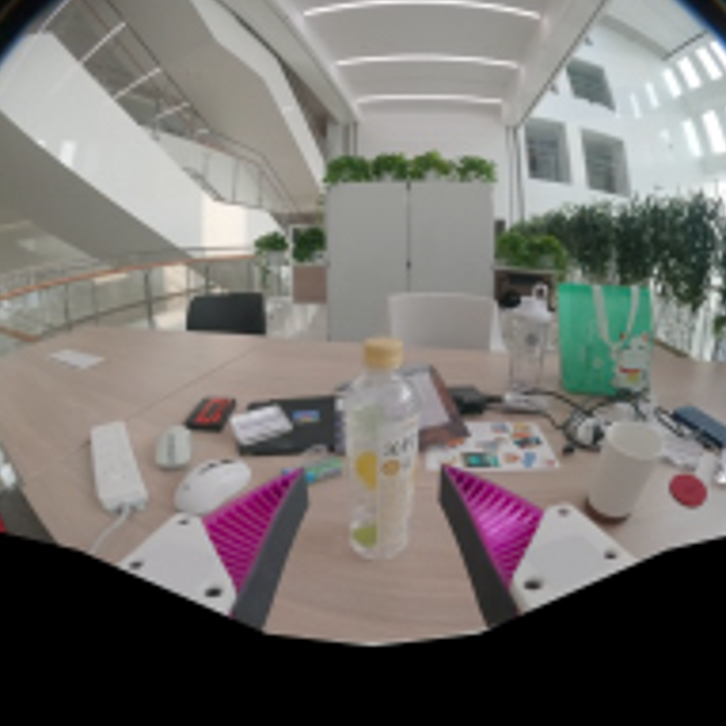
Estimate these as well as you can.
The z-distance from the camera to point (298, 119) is 5.56 m.
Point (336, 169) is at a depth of 2.79 m.
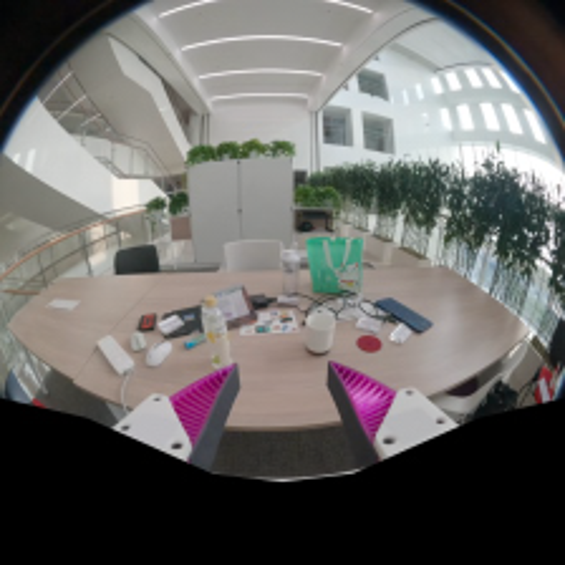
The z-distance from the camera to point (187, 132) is 6.79 m.
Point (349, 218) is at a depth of 5.07 m.
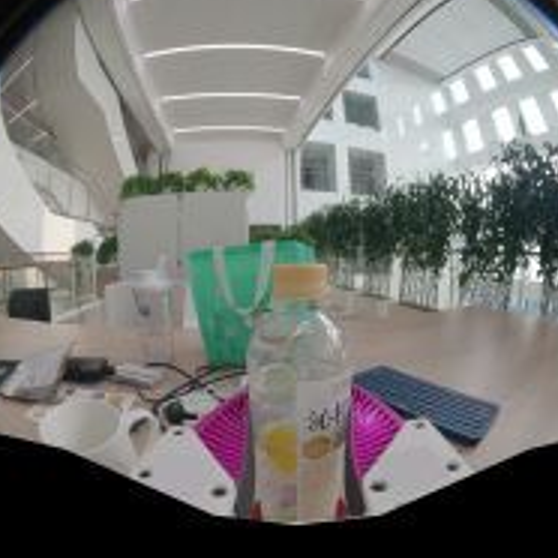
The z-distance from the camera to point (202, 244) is 2.81 m.
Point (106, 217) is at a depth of 5.73 m.
